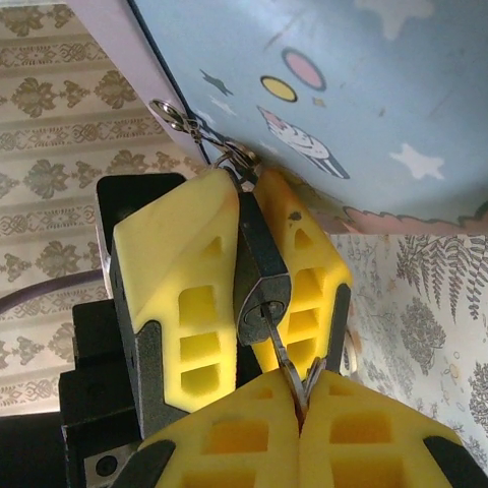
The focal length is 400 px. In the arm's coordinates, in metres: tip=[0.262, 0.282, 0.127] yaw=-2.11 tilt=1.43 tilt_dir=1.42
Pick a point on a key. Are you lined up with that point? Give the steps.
Key: at (289, 369)
Going straight down, the gripper lands: right of the picture
Error right in the picture ≈ -0.002 m
Error up in the picture ≈ 0.011 m
Picture right, in the arm's axes = (cos(yaw), sin(yaw)) = (cos(-2.11), sin(-2.11)) = (-0.513, -0.858)
Picture up, in the arm's axes = (-sin(yaw), cos(yaw)) = (0.858, -0.513)
Move = error right × picture right + error up × picture up = -0.002 × (-0.513, -0.858) + 0.011 × (0.858, -0.513) = (0.010, -0.004) m
Target = tip + move = (0.262, 0.282) + (0.010, -0.004) = (0.272, 0.278) m
Distance to move = √(0.010² + (-0.004)²) = 0.011 m
Lined up (within 0.02 m)? 0.011 < 0.02, so yes
